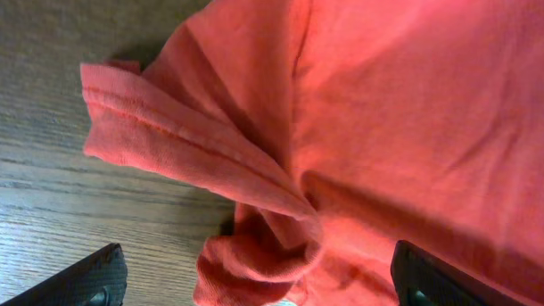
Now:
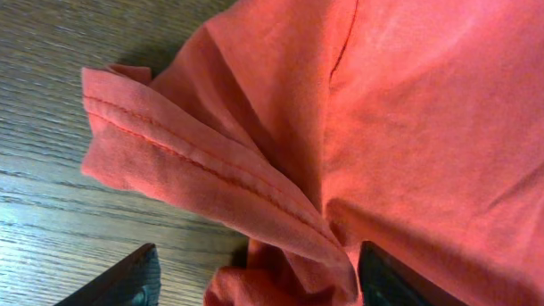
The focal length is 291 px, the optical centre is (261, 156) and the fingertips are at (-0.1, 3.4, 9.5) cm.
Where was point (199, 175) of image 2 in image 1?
[185, 148]
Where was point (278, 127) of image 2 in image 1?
[252, 107]
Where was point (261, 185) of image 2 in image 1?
[239, 155]
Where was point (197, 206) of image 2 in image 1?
[184, 173]
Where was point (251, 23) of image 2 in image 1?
[223, 20]
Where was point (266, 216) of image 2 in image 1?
[244, 180]
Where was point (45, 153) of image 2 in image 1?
[50, 142]
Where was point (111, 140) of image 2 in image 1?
[108, 122]
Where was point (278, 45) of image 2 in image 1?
[248, 38]
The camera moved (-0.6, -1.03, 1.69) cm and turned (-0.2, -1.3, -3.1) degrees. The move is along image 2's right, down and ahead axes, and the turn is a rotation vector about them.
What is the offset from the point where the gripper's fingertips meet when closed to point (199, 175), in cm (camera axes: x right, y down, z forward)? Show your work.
Same point in image 1: (185, 148)
Lens distortion: small
Without the rotation = (185, 148) rotated by (0.2, 1.3, 3.1) degrees = (193, 143)
Shift in y = 143 - 175 = -32 px
Pixels from centre = 143 - 156 = -13 px
Depth = (focal length * move down - pixels from centre * move ahead) / shift = (291 * (-1.03) - (-13) * 1.69) / (-32) = (-299.73 - (-21.97)) / (-32) = -277.76 / (-32) = 8.7 cm
Right of the camera = (x - centre x) * depth / focal length = (199 - 261) * 8.7 / 291 = -1.9 cm
Down from the camera = (y - centre y) * depth / focal length = (175 - 156) * 8.7 / 291 = 0.6 cm
From the fingertips = (right, down, depth) - fingertips = (-1.9, 0.6, 8.7) - (-0.1, 3.4, 9.5) = (-1.8, -2.8, -0.8) cm
Would closing now pinch that exact spot? no
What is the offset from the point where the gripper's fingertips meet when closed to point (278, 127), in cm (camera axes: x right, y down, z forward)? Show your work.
Same point in image 1: (252, 107)
Lens distortion: small
Without the rotation = (252, 107) rotated by (0.2, 1.3, 3.1) degrees = (261, 106)
Shift in y = 106 - 127 = -21 px
Pixels from centre = 106 - 156 = -50 px
Depth = (focal length * move down - pixels from centre * move ahead) / shift = (291 * (-1.03) - (-50) * 1.69) / (-21) = (-299.73 - (-84.5)) / (-21) = -215.23 / (-21) = 10.2 cm
Right of the camera = (x - centre x) * depth / focal length = (278 - 261) * 10.2 / 291 = 0.6 cm
Down from the camera = (y - centre y) * depth / focal length = (127 - 156) * 10.2 / 291 = -1.0 cm
From the fingertips = (right, down, depth) - fingertips = (0.6, -1.0, 10.2) - (-0.1, 3.4, 9.5) = (0.7, -4.4, 0.7) cm
Would closing now pinch that exact spot? no
